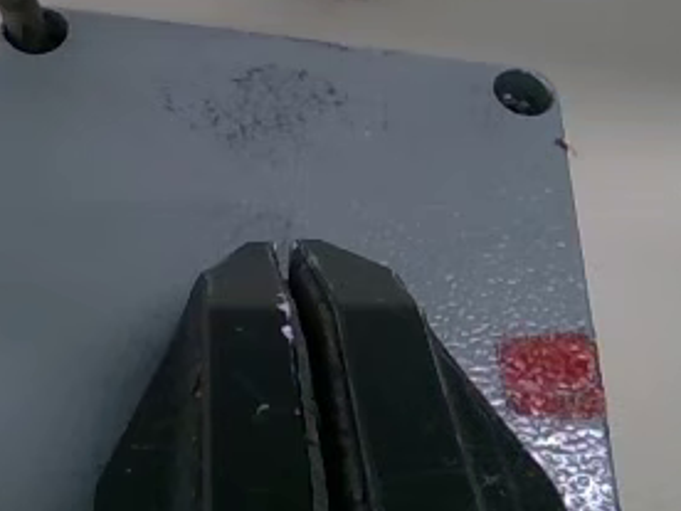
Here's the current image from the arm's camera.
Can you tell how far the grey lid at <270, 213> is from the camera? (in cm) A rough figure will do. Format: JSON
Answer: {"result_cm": 11}
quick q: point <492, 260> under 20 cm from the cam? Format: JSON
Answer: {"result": true}
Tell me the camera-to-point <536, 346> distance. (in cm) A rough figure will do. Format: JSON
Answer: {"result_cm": 11}
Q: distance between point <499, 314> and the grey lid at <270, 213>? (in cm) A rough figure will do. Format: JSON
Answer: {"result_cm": 3}
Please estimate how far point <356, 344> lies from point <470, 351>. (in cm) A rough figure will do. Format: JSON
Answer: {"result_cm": 3}
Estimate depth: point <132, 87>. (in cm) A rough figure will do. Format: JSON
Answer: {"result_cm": 12}
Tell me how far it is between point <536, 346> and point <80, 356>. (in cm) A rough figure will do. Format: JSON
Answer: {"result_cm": 5}
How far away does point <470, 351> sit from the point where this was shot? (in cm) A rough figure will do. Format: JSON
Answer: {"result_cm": 11}
